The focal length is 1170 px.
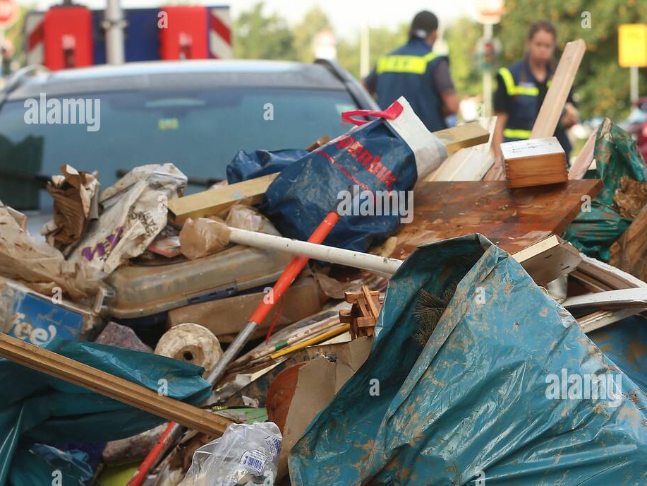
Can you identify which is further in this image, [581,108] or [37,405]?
[581,108]

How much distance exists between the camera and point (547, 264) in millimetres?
3821

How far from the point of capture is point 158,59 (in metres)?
9.35

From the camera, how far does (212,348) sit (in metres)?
4.09

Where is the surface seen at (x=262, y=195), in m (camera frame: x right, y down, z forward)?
(-0.24, -0.19, 4.64)

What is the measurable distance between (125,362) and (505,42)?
31621mm

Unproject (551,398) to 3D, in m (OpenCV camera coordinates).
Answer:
(0.58, 0.40, 2.97)

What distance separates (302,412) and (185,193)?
1.71m

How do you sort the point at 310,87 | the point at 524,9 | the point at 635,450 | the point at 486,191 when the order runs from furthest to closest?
the point at 524,9 → the point at 310,87 → the point at 486,191 → the point at 635,450

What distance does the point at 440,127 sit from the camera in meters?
8.16

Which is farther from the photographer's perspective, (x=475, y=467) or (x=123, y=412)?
(x=123, y=412)

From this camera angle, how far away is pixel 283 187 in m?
4.54

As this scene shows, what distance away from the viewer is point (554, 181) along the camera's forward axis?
441 centimetres

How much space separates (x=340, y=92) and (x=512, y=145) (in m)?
1.56

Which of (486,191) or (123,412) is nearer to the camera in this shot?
(123,412)

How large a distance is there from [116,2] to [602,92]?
24995 mm

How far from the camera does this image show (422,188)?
4.84 m

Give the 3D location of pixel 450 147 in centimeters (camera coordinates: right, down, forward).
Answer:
(55, -41, 502)

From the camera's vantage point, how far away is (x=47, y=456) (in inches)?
151

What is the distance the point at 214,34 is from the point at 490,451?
283 inches

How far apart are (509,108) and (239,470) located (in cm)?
562

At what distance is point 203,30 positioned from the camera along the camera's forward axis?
30.8 feet

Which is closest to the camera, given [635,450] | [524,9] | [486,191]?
[635,450]
